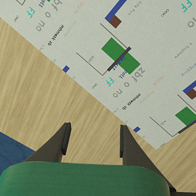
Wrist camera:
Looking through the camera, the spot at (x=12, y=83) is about 38.8 centimeters away.
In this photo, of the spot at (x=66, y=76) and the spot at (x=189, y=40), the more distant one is the spot at (x=66, y=76).
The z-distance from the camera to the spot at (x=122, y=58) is 32.1 centimeters.
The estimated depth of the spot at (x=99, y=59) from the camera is 33.0 centimeters.
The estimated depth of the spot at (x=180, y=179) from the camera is 39.3 centimeters.
